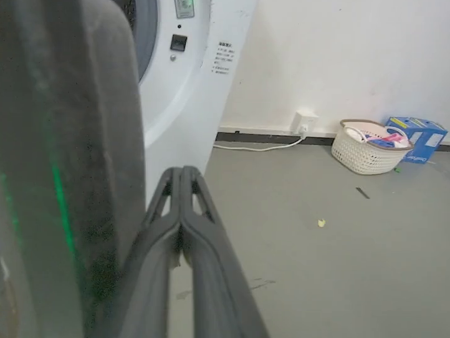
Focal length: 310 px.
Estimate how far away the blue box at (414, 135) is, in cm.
152.2
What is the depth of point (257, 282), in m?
0.716
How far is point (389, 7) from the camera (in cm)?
109.1
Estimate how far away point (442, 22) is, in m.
1.181
